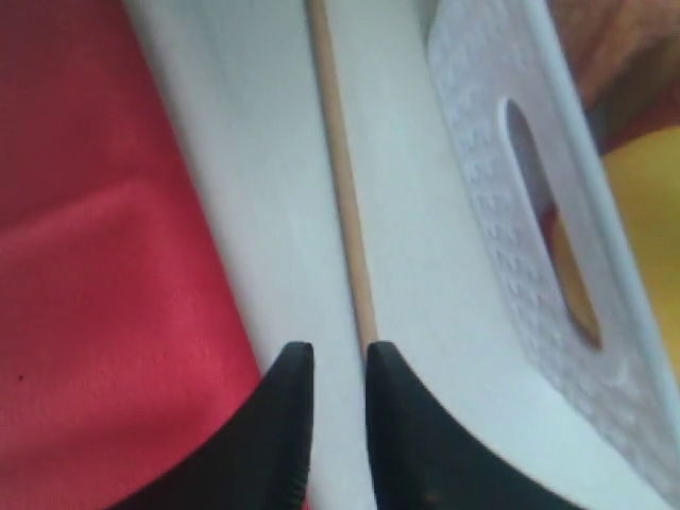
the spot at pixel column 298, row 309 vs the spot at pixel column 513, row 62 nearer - the spot at pixel column 513, row 62
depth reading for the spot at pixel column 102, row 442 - 0.159 m
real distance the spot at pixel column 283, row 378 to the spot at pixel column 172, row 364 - 0.074 m
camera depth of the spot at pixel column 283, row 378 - 0.097 m
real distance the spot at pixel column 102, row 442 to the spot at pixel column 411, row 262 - 0.110 m
